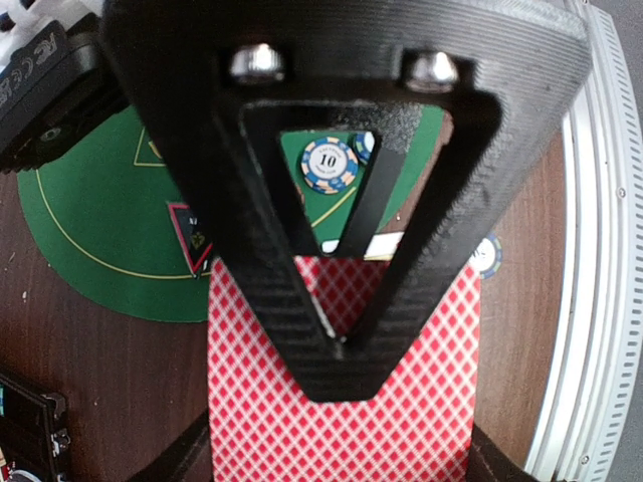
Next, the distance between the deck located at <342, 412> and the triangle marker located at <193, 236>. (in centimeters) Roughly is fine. 21 centimetres
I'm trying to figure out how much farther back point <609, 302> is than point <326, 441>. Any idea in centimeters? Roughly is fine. 18 centimetres
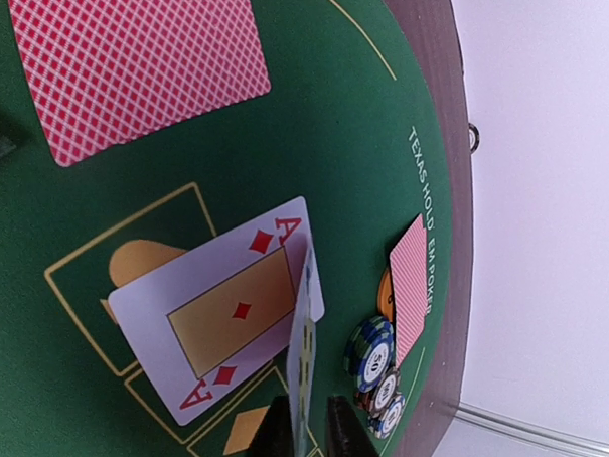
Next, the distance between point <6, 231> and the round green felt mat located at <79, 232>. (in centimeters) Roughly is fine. 2 centimetres
